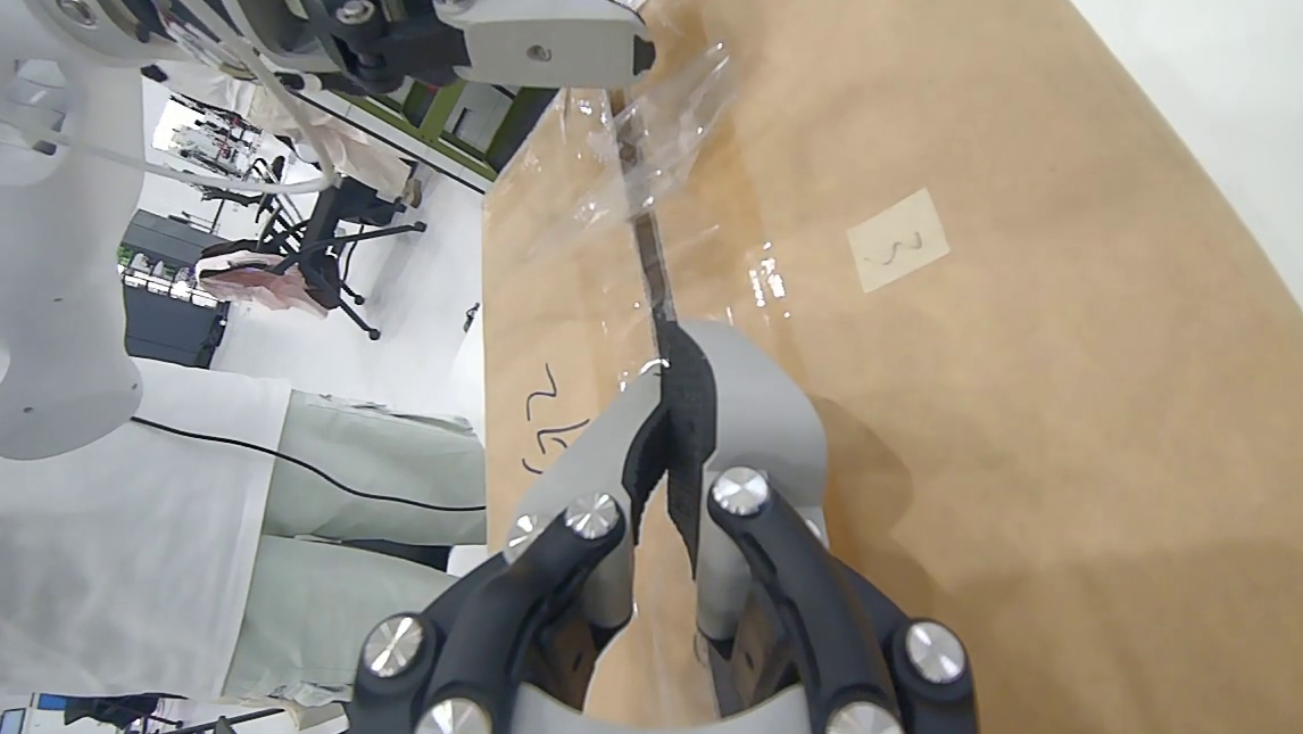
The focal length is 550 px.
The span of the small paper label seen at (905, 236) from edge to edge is 2.0 centimetres.
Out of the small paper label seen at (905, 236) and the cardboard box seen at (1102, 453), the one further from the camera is the small paper label.
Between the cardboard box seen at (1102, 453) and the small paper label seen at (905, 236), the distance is 6.1 centimetres.
